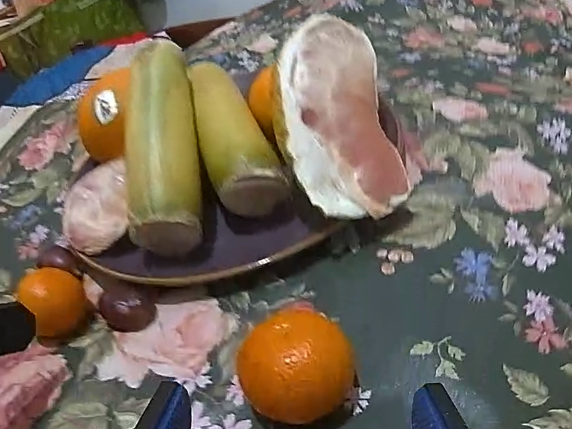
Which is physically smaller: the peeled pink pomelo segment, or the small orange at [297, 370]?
the small orange
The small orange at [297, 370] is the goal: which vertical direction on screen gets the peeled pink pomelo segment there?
down
